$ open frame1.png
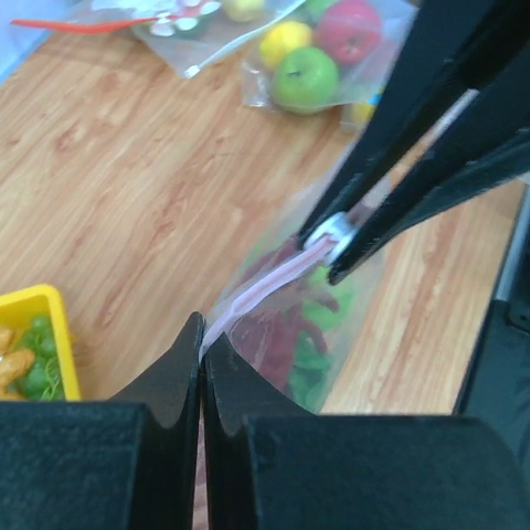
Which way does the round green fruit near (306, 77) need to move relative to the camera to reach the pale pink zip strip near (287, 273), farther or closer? Closer
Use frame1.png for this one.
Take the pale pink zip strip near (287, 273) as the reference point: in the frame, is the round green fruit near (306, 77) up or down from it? Up
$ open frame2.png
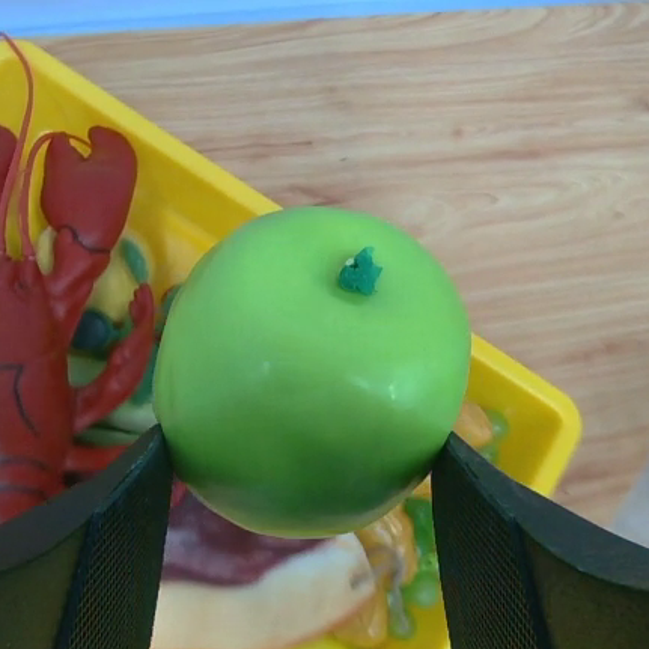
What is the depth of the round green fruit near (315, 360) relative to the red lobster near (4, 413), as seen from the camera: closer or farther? Closer
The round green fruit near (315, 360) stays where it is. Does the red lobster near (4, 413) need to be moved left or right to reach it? Right
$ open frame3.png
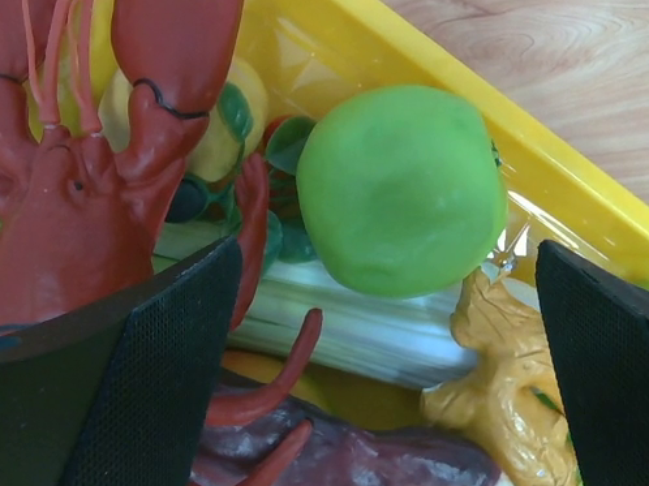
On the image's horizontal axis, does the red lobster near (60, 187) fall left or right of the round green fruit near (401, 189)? Left
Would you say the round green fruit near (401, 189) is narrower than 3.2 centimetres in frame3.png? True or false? False
